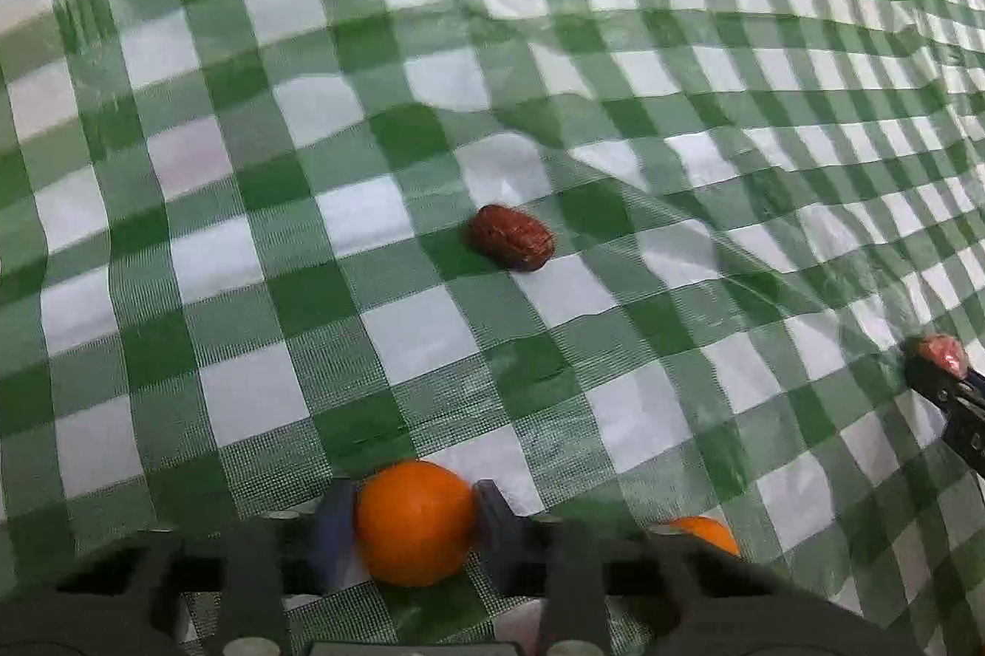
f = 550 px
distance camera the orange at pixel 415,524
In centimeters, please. 13.5 cm
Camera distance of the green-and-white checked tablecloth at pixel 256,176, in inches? 8.5 in
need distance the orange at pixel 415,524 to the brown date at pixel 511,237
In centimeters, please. 11.4 cm
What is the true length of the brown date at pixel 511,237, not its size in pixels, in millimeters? 33 mm
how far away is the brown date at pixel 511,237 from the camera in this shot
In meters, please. 0.200 m
